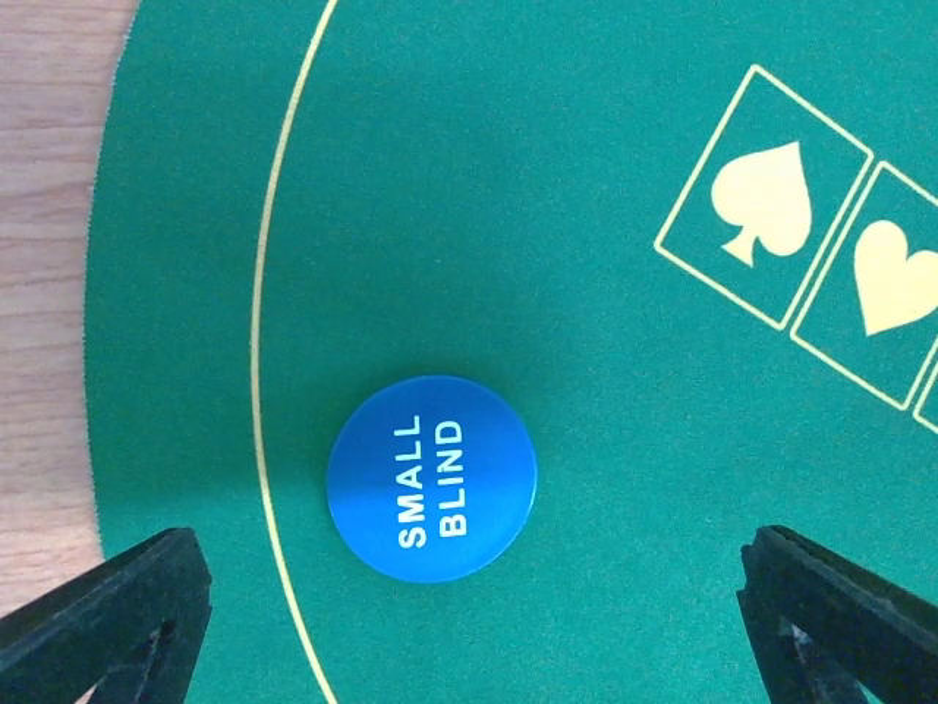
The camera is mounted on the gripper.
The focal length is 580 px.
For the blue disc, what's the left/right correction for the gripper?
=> 0.9 centimeters left
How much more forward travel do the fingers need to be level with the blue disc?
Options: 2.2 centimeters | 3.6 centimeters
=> 3.6 centimeters
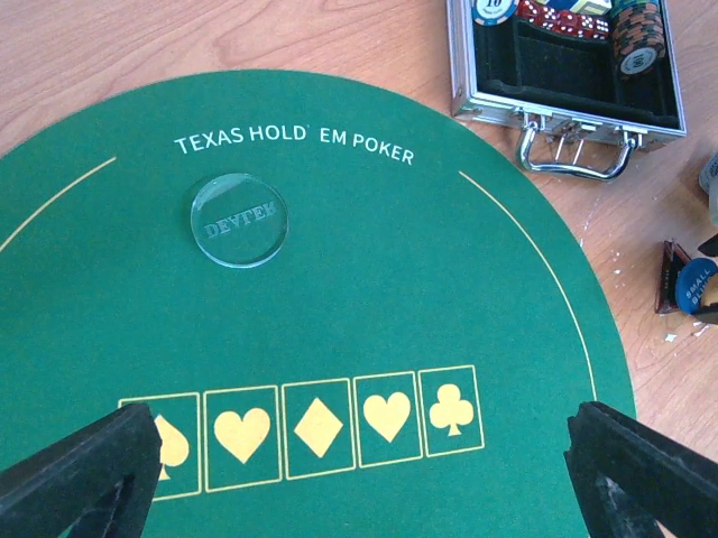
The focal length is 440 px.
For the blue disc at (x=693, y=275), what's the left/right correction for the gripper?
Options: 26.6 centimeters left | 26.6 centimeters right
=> 26.6 centimeters right
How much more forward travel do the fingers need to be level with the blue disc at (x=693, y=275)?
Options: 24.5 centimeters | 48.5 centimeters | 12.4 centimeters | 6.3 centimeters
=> 24.5 centimeters
